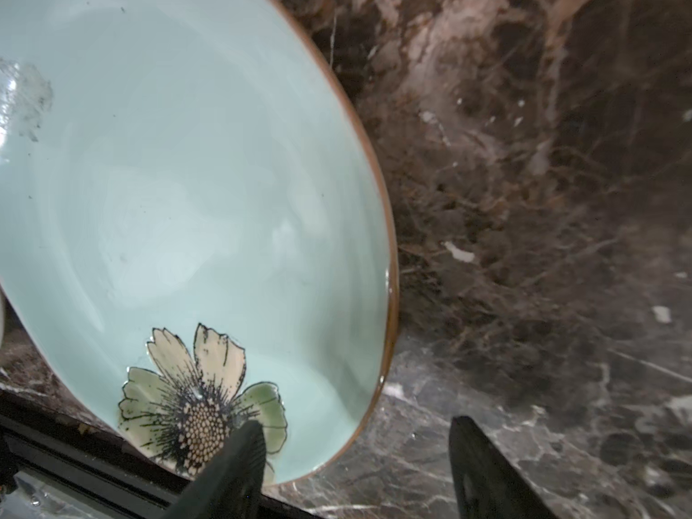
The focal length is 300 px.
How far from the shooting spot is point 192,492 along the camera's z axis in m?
0.066

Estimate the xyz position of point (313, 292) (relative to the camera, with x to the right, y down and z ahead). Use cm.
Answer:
(-1.2, 1.1, 11.1)

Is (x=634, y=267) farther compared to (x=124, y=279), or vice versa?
(x=124, y=279)

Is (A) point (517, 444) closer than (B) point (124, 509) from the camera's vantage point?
Yes

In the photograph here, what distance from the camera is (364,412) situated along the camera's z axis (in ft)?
0.340

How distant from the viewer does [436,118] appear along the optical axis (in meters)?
0.089

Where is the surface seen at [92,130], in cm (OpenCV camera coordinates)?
(-9.6, -4.6, 12.0)

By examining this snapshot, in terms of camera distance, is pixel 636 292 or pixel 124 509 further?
pixel 124 509

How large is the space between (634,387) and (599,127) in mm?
74

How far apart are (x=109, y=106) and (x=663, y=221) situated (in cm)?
17.8

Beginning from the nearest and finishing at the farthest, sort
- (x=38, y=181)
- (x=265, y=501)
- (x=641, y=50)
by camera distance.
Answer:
1. (x=641, y=50)
2. (x=38, y=181)
3. (x=265, y=501)

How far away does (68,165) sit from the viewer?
131 millimetres

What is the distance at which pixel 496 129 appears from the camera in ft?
0.276

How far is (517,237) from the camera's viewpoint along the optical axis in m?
0.090

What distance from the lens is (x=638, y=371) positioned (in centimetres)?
8.8

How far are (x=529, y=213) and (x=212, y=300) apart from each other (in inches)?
4.74

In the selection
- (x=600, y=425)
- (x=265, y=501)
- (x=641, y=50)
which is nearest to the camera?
(x=641, y=50)

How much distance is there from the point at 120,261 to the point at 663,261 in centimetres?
19.6

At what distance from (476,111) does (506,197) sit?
25 mm

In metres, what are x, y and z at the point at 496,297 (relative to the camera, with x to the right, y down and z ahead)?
(0.049, 0.012, 0.097)

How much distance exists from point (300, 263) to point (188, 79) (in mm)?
65

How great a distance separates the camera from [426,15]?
83mm

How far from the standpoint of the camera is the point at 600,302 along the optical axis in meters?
0.087
